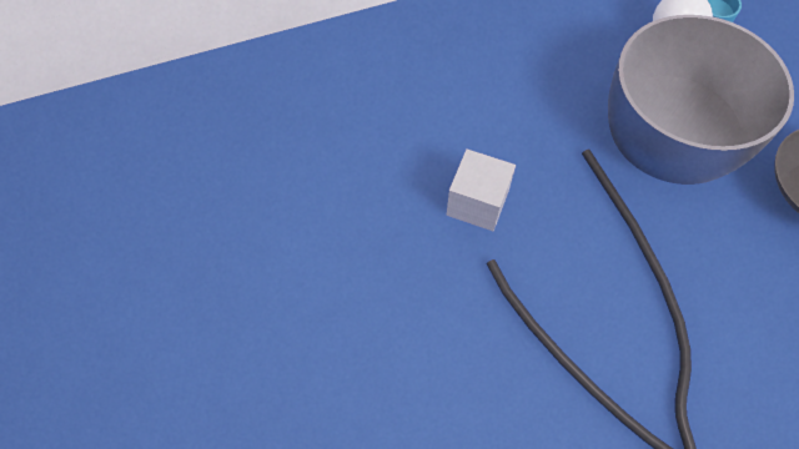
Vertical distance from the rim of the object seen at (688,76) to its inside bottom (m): 0.055
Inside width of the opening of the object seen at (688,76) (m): 0.109
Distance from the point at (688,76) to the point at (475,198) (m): 0.216
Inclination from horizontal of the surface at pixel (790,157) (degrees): 49
